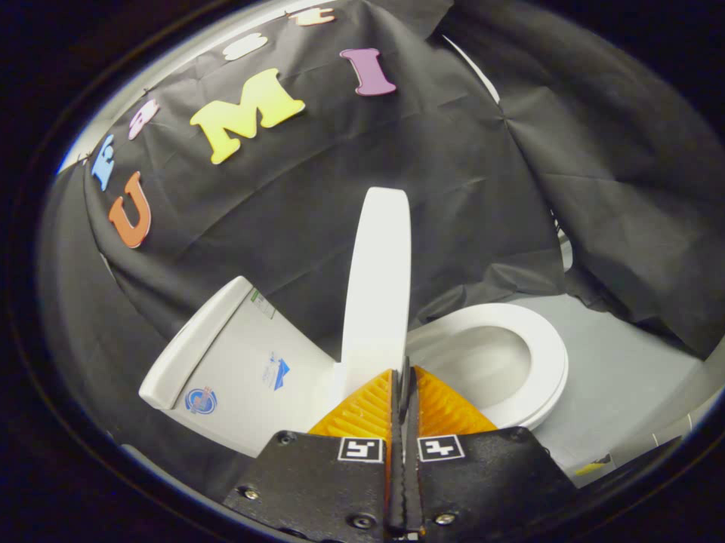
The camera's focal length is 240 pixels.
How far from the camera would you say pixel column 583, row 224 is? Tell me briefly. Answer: Maybe 555 mm.
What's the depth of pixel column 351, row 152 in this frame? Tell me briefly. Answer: Close to 775 mm.
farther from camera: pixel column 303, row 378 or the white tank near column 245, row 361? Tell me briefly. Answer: That would be pixel column 303, row 378.
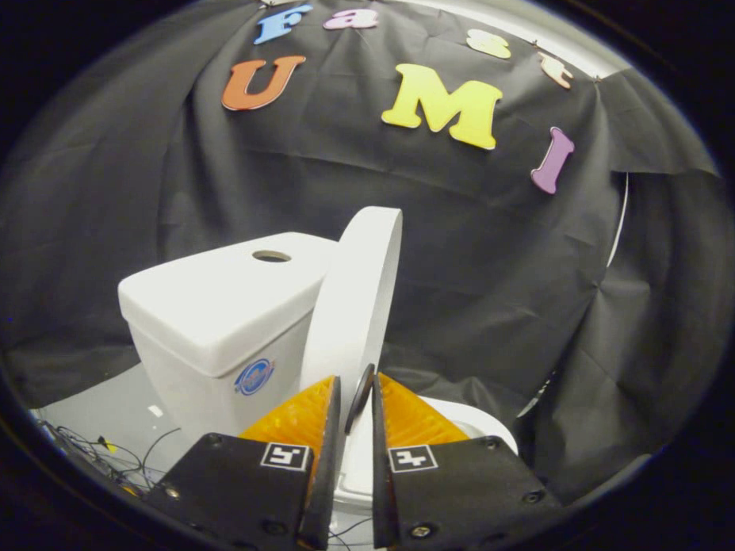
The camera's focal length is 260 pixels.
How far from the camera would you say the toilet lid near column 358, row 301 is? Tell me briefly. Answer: Maybe 146 mm.
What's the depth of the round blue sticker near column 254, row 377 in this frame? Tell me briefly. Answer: Close to 177 mm.
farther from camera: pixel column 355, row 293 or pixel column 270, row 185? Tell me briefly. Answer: That would be pixel column 270, row 185.
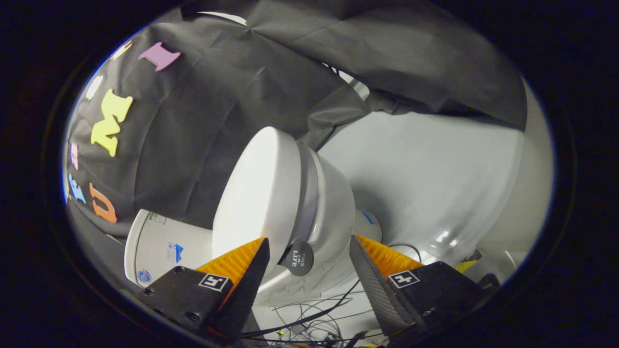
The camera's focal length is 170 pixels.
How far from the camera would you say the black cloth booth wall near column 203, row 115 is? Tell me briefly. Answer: Maybe 703 mm.
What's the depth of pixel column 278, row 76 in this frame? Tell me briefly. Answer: Close to 762 mm.
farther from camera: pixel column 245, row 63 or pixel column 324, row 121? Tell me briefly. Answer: That would be pixel column 324, row 121.
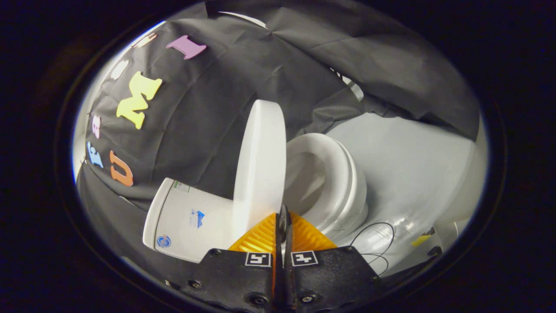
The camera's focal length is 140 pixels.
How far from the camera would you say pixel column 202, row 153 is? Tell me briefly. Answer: Maybe 885 mm.
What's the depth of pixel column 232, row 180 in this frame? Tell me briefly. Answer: Close to 1111 mm.
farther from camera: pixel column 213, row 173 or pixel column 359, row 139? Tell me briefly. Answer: That would be pixel column 213, row 173.
